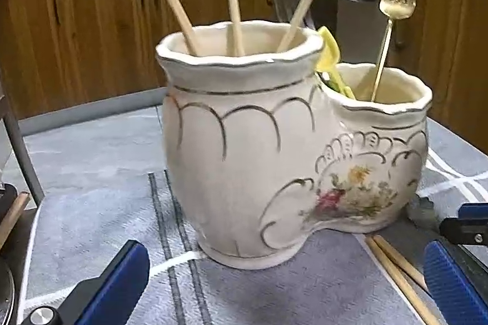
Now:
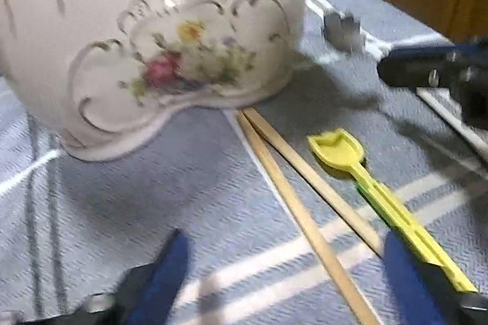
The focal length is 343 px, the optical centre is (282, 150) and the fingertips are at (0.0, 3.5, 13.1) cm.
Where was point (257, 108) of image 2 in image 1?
[382, 235]
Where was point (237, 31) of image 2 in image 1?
[390, 178]
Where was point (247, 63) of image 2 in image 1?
[389, 201]
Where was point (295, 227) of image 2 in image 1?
out of view
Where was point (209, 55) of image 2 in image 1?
[365, 194]
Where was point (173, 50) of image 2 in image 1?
[341, 188]
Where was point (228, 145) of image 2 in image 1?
[364, 265]
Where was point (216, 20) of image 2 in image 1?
[378, 168]
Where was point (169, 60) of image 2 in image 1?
[335, 195]
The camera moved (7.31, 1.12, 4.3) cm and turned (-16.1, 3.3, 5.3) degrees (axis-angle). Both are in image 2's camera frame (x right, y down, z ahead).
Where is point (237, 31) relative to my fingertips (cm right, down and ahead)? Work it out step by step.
Match in image 1: (390, 178)
Lens distortion: small
Without the rotation = (390, 178) rotated by (16.1, -3.3, -5.3) degrees = (368, 72)
Parallax in x = 368 - 237 = 131 px
Pixels from centre = 368 - 282 = 86 px
Depth = (focal length · move right - pixels from centre · move ahead) / parallax = (343 · 7.31 - 86 · 4.3) / 131 = (2507.33 - 369.8) / 131 = 2137.53 / 131 = 16.3 cm
Right of the camera ≈ -2.3 cm
Down from the camera ≈ -5.9 cm
From the fingertips = (right, down, depth) - fingertips = (-2.3, -5.9, 16.3) - (0.0, 3.5, 13.1) = (-2.3, -9.4, 3.2) cm
Between the fingers? no
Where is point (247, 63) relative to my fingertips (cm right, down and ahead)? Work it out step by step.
Match in image 1: (389, 201)
Lens distortion: small
Without the rotation = (389, 201) rotated by (16.1, -3.3, -5.3) degrees = (367, 95)
Parallax in x = 367 - 247 = 120 px
Pixels from centre = 367 - 282 = 85 px
Depth = (focal length · move right - pixels from centre · move ahead) / parallax = (343 · 7.31 - 85 · 4.3) / 120 = (2507.33 - 365.5) / 120 = 2141.83 / 120 = 17.8 cm
Right of the camera ≈ -1.9 cm
Down from the camera ≈ -4.7 cm
From the fingertips = (right, down, depth) - fingertips = (-1.9, -4.7, 17.8) - (0.0, 3.5, 13.1) = (-1.9, -8.2, 4.7) cm
Between the fingers? no
